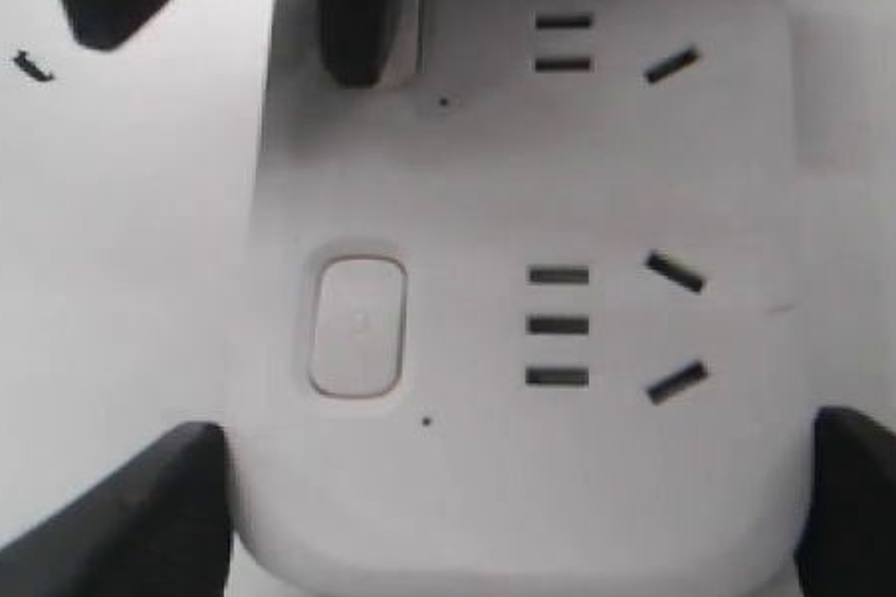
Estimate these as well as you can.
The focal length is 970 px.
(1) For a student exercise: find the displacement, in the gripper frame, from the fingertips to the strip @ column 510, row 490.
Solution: 0.00 m left, 0.01 m up and 0.01 m back.
